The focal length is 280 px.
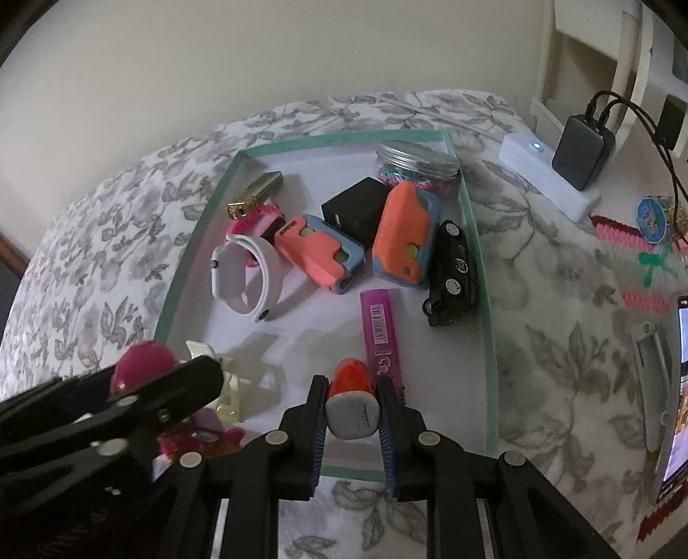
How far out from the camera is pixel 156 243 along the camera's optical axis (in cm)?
28.6

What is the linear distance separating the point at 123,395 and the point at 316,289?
0.15m

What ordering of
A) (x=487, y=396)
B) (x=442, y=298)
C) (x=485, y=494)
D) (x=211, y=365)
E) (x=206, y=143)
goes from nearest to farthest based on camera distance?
1. (x=485, y=494)
2. (x=211, y=365)
3. (x=487, y=396)
4. (x=442, y=298)
5. (x=206, y=143)

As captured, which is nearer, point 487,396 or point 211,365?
point 211,365

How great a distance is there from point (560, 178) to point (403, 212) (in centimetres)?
17.8

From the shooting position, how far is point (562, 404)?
133mm

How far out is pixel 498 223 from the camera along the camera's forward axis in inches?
8.53

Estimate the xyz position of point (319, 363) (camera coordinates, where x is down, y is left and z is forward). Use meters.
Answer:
(0.054, 0.016, 0.178)

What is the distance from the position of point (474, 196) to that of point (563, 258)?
9.9cm

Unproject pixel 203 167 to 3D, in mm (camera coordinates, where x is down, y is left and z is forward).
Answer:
(-167, 200, 353)

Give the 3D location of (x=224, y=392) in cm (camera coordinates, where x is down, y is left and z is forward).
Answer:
(7.1, 7.8, 16.1)

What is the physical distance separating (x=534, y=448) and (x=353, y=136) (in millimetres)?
313

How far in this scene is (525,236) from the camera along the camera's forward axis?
20.6cm

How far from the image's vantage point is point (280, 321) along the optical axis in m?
0.20

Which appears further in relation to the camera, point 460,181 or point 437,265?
point 460,181

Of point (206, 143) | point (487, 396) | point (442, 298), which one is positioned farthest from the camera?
point (206, 143)

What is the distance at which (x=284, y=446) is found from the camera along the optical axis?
6.9cm

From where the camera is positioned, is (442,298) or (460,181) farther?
(460,181)

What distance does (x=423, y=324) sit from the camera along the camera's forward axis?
179 mm

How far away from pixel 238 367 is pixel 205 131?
458mm

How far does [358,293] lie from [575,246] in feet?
0.66

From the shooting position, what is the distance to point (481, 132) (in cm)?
29.4

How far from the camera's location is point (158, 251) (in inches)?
10.94
